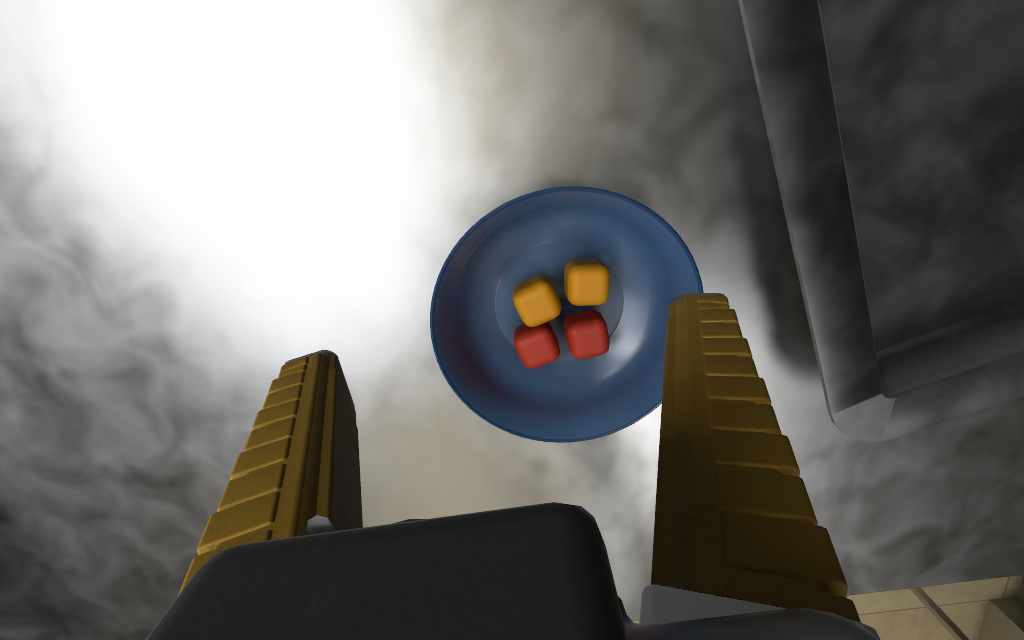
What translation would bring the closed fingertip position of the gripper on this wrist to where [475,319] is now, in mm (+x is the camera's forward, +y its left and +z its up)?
(163, 25, 14)

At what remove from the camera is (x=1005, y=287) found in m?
0.334

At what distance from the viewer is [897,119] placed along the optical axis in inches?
11.50

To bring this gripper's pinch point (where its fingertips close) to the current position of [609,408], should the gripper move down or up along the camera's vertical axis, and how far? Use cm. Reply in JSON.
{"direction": "down", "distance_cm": 5.3}

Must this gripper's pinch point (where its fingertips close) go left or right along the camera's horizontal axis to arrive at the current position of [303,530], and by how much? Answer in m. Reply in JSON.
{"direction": "left", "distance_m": 0.036}

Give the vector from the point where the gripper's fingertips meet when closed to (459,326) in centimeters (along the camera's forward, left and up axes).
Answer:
(15.4, 3.6, 0.9)

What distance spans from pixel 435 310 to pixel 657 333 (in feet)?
0.537

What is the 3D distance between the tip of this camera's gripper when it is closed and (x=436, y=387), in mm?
213

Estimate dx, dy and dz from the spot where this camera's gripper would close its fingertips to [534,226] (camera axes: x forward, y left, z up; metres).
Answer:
(0.139, -0.018, 0.078)

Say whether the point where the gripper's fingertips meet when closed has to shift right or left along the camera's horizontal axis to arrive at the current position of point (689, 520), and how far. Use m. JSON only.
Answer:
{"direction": "right", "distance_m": 0.030}

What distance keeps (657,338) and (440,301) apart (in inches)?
6.35

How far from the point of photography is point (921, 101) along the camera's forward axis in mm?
288

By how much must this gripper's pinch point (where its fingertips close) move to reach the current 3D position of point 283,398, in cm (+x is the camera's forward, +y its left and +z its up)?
(-3.9, 6.5, -1.0)

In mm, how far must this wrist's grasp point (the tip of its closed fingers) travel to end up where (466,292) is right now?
158

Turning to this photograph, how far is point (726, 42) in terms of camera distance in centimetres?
28.1

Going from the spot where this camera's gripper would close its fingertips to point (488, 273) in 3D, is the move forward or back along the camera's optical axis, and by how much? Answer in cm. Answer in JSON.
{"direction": "forward", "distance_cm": 15.3}

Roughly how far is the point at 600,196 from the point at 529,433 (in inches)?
6.76

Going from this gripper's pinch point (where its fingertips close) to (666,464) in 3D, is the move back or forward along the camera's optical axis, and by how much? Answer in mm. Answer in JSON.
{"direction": "back", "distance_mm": 86}

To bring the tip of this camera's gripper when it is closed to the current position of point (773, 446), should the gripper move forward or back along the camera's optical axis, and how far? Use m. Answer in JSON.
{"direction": "back", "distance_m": 0.090}

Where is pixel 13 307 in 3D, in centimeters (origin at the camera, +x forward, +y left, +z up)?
(34.2, 38.5, 1.0)
